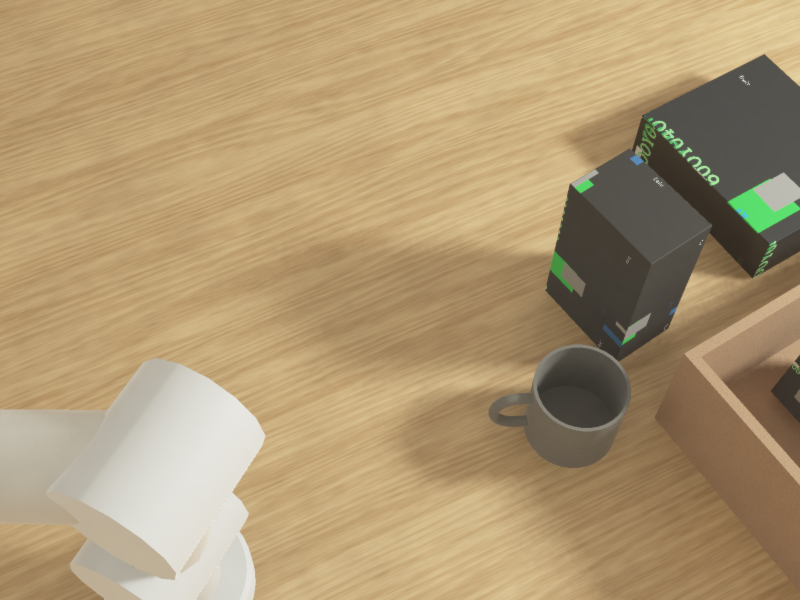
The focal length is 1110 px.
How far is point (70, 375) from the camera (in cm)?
103.7
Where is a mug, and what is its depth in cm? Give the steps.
Location: (574, 400)
Opposite edges: (534, 449), (604, 352)
Size in pixels = √((604 − 534)² + (449 − 352)²) = 120 px
True size ≈ 10.8 cm
Depth = focal length × true size ÷ size in pixels = 1110 × 10.8 ÷ 120 = 99.9 cm
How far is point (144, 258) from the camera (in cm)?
110.9
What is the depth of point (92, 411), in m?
0.690
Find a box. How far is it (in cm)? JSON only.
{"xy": [624, 254], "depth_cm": 93.4}
